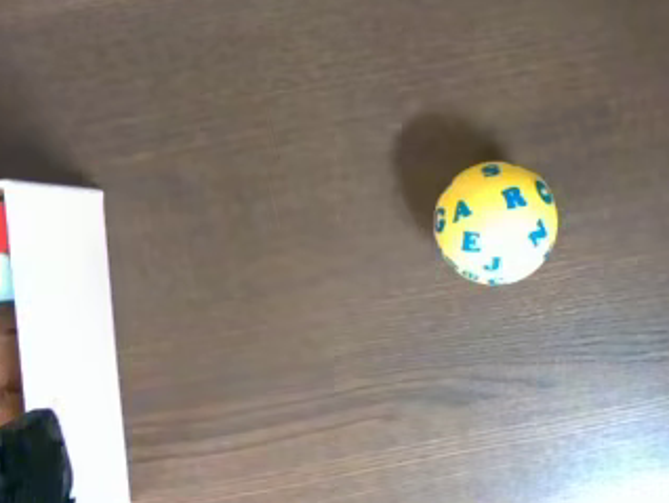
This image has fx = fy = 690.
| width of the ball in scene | 6.3 centimeters |
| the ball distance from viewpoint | 34.2 centimeters |
